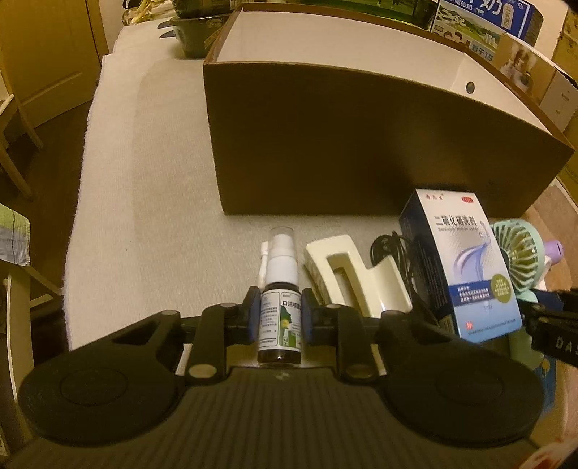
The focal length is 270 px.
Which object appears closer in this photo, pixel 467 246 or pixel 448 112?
pixel 448 112

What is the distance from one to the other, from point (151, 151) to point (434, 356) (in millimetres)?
281

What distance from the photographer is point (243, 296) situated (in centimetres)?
17.1

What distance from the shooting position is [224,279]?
17.6 centimetres

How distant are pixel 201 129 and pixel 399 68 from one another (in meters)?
0.297

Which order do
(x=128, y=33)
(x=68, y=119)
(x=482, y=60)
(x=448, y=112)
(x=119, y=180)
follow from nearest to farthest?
(x=448, y=112), (x=119, y=180), (x=482, y=60), (x=128, y=33), (x=68, y=119)

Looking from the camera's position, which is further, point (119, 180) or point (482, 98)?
point (482, 98)

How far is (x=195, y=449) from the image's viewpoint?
35 millimetres

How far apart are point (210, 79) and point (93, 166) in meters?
0.212

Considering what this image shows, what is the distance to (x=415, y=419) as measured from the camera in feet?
0.133

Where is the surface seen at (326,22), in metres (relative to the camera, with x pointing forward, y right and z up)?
(0.268, 0.057, 0.265)

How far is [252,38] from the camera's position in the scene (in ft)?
0.935

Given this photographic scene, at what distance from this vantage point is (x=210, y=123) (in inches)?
5.36

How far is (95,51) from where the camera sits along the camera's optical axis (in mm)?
1009

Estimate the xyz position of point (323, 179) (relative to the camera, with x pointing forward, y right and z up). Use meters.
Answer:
(0.175, 0.028, 0.033)

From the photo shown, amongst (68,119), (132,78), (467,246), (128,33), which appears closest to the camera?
(467,246)

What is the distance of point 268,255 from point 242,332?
6.9 cm

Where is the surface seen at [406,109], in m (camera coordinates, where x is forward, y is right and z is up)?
(0.128, 0.070, 0.067)

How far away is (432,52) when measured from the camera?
289 millimetres

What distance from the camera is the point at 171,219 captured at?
0.658 feet

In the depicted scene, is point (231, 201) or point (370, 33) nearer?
point (231, 201)

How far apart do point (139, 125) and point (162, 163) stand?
92 millimetres

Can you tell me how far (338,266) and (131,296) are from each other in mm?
142
